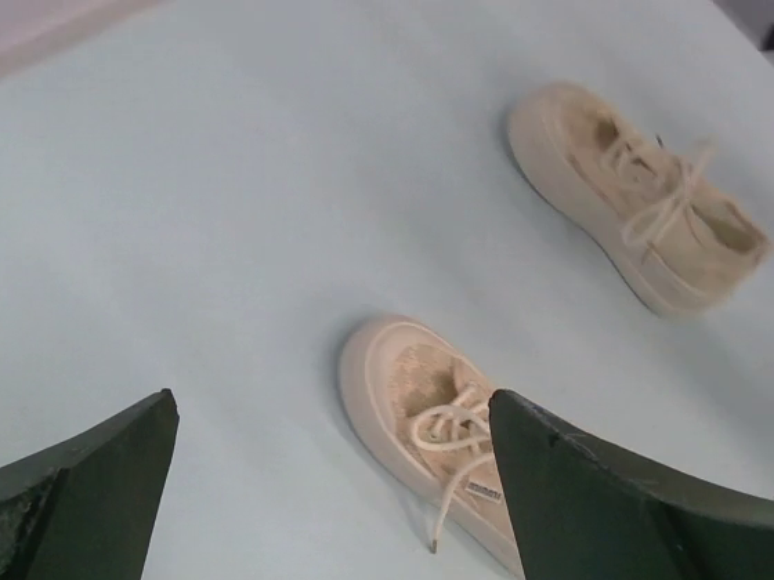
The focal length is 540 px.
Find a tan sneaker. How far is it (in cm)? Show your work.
Position in the image: (683, 245)
Opposite edges: (545, 87), (736, 287)
Apparent size = √((736 - 545)² + (287 - 87)²) = 277 px
Real size ≈ 23.4 cm
Distance from the camera = focal length × real size / apparent size = 540 × 23.4 / 277 = 45.6 cm
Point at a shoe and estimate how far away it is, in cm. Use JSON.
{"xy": [416, 397], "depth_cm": 39.5}
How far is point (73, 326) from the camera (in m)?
0.397
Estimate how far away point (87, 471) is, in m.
0.097
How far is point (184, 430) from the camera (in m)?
0.394
